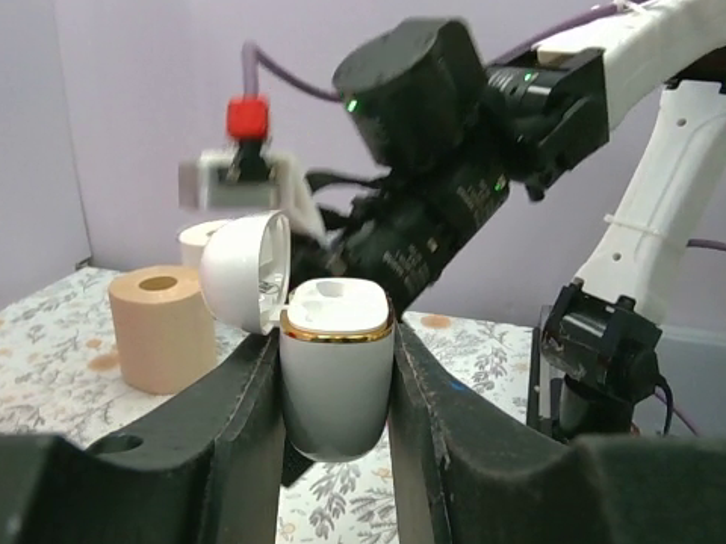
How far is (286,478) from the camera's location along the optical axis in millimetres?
307

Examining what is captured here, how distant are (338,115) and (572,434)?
19.50 inches

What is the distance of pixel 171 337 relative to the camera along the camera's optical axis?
1.968 feet

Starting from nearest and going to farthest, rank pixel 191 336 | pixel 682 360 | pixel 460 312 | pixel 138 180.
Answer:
pixel 191 336 → pixel 682 360 → pixel 460 312 → pixel 138 180

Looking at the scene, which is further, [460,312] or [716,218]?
[460,312]

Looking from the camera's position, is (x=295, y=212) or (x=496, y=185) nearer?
(x=295, y=212)

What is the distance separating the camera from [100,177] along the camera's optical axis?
94.3cm

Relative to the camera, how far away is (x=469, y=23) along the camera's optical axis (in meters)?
0.71

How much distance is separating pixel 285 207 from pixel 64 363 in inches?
20.64

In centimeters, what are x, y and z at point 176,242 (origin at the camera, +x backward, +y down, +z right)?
(-94.7, -4.8, -30.1)

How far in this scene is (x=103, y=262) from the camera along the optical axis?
100.4 cm

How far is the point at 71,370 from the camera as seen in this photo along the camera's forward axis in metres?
0.66

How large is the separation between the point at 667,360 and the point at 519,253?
220 mm

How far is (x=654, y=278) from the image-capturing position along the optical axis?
477 millimetres

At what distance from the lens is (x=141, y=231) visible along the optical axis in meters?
0.96

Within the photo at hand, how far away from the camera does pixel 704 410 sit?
616mm

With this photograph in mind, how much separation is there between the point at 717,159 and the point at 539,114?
0.24m

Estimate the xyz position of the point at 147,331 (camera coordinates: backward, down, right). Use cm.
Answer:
(-59.2, 6.0, -21.8)

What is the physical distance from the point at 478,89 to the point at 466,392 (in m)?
0.25

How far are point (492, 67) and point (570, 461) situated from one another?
0.37 m

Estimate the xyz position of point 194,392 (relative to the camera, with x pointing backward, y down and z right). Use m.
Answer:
(-0.097, 0.020, -0.028)

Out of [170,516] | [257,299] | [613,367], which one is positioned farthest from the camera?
[613,367]

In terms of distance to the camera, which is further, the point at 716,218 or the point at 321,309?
the point at 716,218
